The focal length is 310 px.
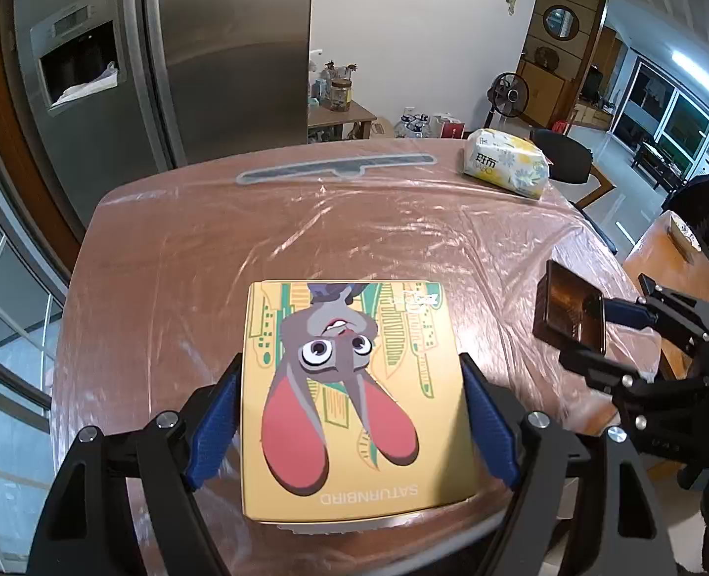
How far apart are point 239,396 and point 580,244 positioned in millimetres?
438

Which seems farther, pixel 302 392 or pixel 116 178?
pixel 116 178

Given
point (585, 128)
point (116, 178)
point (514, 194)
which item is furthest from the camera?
point (585, 128)

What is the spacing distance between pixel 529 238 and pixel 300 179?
28.4 cm

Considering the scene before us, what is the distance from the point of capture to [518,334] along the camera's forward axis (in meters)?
0.242

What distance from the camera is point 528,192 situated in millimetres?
359

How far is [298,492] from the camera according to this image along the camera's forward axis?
0.074 meters

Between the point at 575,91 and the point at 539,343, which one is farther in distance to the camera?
the point at 575,91

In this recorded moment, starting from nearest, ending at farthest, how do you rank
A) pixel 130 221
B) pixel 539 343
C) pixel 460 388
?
1. pixel 460 388
2. pixel 539 343
3. pixel 130 221

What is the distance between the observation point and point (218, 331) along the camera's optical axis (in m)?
0.218

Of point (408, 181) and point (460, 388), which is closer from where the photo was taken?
point (460, 388)

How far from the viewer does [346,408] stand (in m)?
0.088

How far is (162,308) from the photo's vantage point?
0.223 metres

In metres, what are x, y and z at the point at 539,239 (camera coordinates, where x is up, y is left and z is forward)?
(0.059, -0.229, 0.324)

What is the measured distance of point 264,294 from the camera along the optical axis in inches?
4.15

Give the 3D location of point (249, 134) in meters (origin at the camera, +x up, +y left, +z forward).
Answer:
(0.485, 0.330, 0.834)

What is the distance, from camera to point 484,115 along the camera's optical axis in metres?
2.100

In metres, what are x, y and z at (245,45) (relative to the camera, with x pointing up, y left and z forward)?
(0.659, 0.295, 0.590)

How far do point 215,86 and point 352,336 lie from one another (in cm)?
88.3

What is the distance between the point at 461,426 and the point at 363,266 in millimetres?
195

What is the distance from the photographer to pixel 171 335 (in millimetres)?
210

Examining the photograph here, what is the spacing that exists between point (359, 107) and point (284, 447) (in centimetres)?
168.1

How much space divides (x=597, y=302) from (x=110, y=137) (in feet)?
3.419
